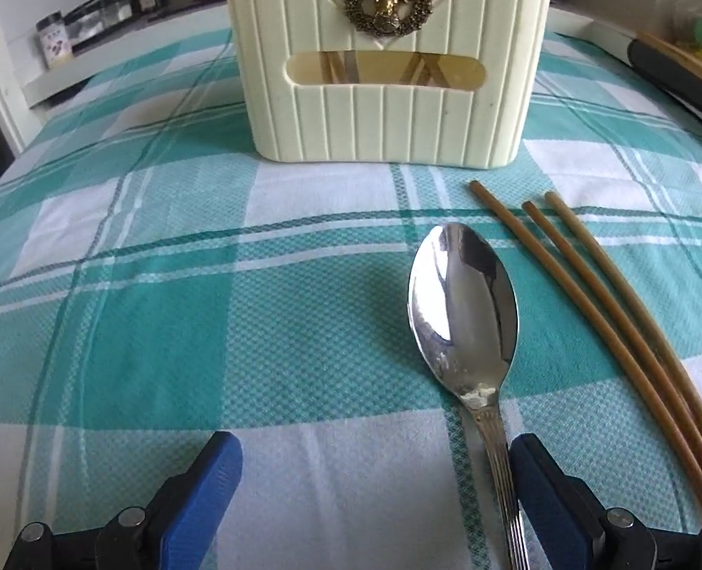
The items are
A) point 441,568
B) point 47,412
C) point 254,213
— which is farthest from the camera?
point 254,213

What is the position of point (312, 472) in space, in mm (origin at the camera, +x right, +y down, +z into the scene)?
(-12, 57, 107)

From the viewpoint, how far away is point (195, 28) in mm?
474

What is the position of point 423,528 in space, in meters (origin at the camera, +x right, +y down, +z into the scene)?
(0.021, 0.070, 0.094)

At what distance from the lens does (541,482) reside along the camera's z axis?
80 mm

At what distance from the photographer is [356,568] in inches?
3.43

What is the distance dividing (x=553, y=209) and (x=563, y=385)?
10.4cm

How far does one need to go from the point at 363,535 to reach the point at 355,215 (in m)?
0.136

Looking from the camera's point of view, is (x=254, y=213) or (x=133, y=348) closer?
(x=133, y=348)

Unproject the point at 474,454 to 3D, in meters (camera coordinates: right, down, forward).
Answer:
(0.039, 0.052, 0.108)

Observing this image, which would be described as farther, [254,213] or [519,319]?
[254,213]

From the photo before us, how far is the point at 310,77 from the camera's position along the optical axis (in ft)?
0.576

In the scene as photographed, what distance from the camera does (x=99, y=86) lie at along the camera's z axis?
0.441 meters

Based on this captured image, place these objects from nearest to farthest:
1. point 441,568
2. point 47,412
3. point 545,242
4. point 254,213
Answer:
1. point 441,568
2. point 47,412
3. point 545,242
4. point 254,213

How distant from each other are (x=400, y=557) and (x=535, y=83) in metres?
0.395

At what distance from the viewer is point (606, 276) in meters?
0.152

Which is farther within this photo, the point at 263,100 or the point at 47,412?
the point at 263,100

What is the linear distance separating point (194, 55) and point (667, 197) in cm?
55.6

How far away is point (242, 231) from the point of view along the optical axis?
0.592 ft

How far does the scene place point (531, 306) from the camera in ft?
0.471

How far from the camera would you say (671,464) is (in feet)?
0.310

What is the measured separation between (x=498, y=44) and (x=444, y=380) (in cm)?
15.4

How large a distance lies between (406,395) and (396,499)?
35 mm
